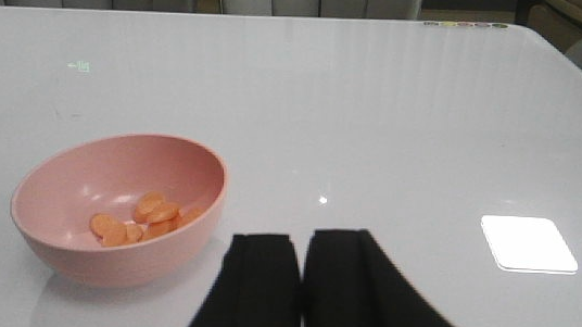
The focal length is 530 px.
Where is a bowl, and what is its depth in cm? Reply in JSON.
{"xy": [102, 176], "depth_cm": 40.6}
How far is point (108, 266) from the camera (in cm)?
30.7
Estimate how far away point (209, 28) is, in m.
0.83
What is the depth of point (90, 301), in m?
0.34
